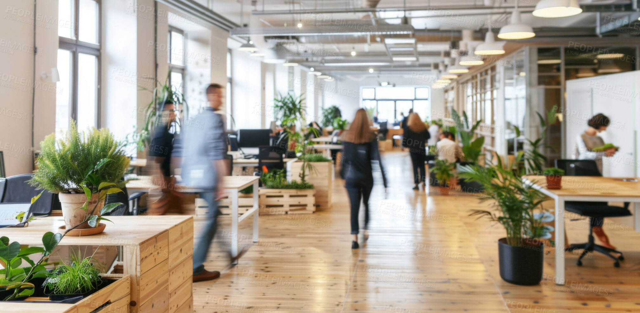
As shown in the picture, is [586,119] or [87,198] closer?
[87,198]

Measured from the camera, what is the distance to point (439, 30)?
9578 mm

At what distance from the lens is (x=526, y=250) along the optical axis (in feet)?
11.9

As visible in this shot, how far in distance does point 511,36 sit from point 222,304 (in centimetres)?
379

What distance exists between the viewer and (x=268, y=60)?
395 inches

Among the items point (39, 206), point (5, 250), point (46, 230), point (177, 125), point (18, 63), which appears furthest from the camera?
point (177, 125)

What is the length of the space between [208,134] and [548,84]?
8.32 meters

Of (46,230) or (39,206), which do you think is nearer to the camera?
(46,230)

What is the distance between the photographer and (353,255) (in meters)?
4.51

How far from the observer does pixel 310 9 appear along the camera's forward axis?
26.2ft

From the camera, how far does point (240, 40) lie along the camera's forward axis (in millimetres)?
12062

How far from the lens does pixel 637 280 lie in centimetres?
376

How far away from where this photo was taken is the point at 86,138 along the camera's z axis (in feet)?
6.99

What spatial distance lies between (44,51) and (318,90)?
17.9m

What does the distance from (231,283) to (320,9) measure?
18.8ft

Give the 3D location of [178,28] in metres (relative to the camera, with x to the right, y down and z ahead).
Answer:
(-2.96, -2.69, 9.73)

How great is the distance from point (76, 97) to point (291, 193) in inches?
135

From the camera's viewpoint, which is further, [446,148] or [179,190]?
[446,148]

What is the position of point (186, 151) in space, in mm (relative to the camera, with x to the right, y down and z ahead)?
(-1035, -42, 3602)

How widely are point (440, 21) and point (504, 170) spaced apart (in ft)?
24.6

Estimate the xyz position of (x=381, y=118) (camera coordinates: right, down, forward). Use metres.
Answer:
(3.21, -1.96, 24.22)

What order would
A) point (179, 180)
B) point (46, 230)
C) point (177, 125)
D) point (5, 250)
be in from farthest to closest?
point (177, 125) > point (179, 180) > point (46, 230) > point (5, 250)

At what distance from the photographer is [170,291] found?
227 cm
